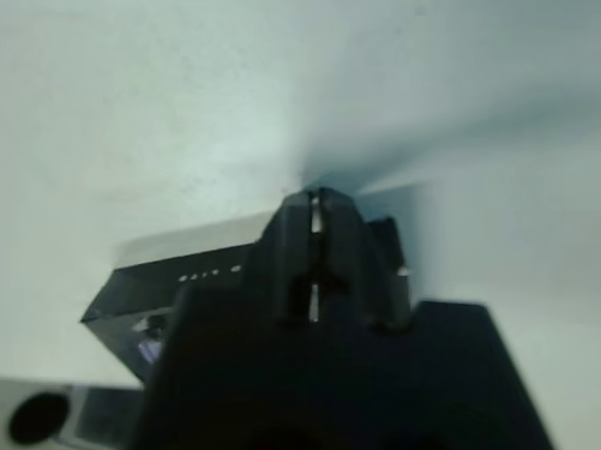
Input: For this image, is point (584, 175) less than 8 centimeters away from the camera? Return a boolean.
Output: False
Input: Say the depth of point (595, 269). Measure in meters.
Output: 0.130 meters.
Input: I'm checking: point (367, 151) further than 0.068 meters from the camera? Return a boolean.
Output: True
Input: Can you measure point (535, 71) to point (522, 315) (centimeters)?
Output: 10.1 centimeters.
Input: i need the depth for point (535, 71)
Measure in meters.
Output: 0.092 meters.
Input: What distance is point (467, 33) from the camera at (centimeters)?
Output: 8.7 centimeters.
